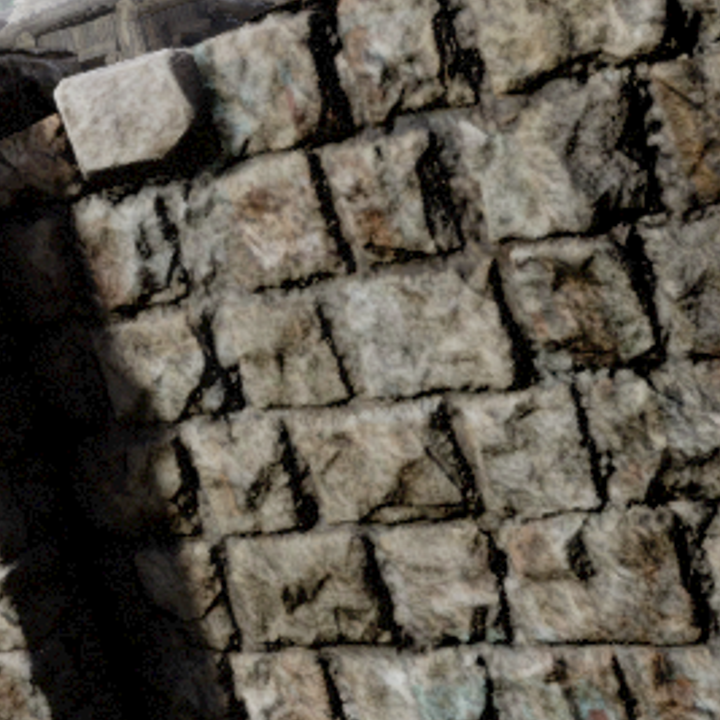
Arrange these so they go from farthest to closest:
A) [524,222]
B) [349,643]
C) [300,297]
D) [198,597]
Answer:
[198,597] → [349,643] → [300,297] → [524,222]

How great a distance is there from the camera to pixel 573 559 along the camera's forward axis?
310cm

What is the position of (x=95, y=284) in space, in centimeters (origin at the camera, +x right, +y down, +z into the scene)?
(-104, -32, 354)

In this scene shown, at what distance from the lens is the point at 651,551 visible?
9.78 ft

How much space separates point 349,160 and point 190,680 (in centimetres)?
232

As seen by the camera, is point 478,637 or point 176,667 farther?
point 176,667

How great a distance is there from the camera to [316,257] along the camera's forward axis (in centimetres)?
311

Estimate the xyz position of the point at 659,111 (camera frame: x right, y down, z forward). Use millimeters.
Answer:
(915, -752, 2474)

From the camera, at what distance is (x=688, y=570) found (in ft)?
9.67

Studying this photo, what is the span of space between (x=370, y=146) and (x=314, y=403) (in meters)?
0.99

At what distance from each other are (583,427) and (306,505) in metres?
1.13

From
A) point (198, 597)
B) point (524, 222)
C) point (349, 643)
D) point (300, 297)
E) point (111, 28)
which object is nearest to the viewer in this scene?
point (524, 222)

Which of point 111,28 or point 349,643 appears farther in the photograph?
point 111,28

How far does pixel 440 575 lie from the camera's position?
3339 millimetres

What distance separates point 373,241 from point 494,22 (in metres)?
0.86

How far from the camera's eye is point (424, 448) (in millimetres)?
3191

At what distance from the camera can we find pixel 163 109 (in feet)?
10.1

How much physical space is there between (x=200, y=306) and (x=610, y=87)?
173 centimetres

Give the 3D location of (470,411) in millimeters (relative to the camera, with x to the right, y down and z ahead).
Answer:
(391, 158, 3069)

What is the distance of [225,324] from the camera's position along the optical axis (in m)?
3.36

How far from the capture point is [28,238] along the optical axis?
360 centimetres

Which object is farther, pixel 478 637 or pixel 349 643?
pixel 349 643

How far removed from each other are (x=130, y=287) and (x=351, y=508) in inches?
47.3
